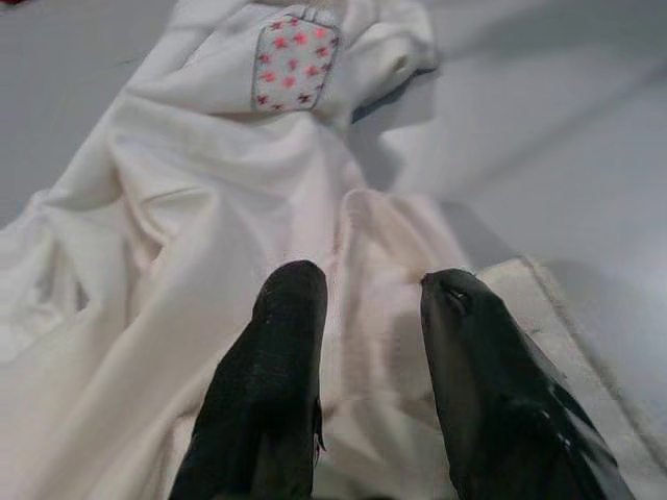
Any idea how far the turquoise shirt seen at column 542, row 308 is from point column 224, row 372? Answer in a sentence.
This photo doesn't show any turquoise shirt.
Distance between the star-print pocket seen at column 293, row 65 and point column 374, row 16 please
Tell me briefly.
Roughly 77 millimeters.
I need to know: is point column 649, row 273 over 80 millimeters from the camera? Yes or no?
Yes.
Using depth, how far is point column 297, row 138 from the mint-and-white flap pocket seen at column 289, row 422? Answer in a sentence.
The camera can't see the mint-and-white flap pocket from here.
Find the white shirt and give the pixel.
column 189, row 240
